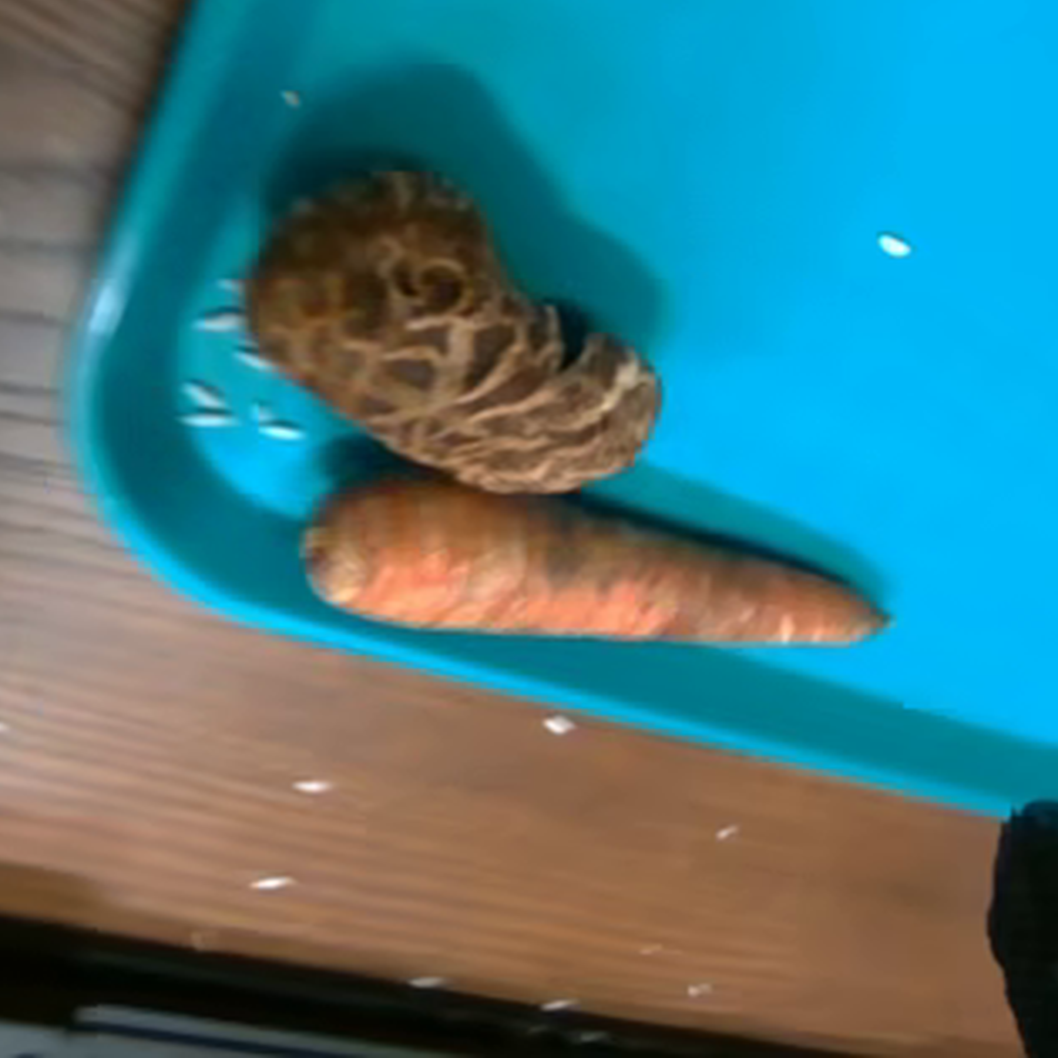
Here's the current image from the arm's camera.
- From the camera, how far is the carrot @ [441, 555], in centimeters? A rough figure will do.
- I'd estimate 18 cm.
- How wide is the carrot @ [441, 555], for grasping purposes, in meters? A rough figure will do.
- I'd say 0.02 m.
